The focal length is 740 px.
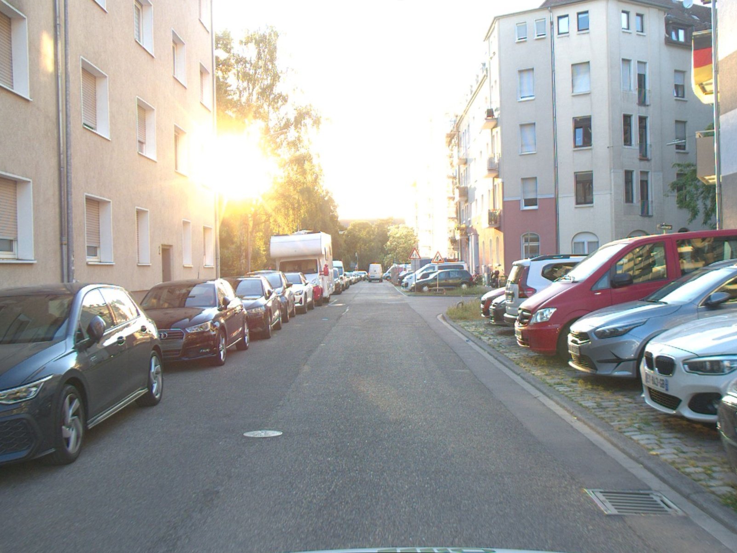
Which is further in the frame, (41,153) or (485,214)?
(485,214)

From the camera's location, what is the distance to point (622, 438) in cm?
666

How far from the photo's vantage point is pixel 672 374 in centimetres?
680

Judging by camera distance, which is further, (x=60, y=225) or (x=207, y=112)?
(x=207, y=112)

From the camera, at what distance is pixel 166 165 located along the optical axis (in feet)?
80.2

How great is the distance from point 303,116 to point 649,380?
40.4m

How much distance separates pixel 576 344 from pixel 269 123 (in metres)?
37.7

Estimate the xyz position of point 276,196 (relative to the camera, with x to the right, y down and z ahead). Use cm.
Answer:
(-552, -460, 4496)

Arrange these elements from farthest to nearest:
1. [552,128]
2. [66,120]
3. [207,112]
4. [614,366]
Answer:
[552,128] → [207,112] → [66,120] → [614,366]

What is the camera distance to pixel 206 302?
1282 cm

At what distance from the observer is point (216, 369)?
11537 millimetres

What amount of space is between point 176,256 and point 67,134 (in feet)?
29.9

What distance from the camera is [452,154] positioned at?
76061 mm

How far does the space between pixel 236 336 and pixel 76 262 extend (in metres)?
4.39

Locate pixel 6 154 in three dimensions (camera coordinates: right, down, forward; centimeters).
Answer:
(-668, -215, 1399)

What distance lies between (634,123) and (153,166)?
34837mm

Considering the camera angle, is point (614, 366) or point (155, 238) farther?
point (155, 238)

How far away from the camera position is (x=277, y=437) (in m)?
6.75

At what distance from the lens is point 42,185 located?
50.5 ft

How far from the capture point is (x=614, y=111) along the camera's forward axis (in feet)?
153

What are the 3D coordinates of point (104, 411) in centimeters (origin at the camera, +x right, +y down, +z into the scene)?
(-247, 121, 708)

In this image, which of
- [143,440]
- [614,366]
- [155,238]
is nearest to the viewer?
[143,440]

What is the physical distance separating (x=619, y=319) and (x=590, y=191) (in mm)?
48102
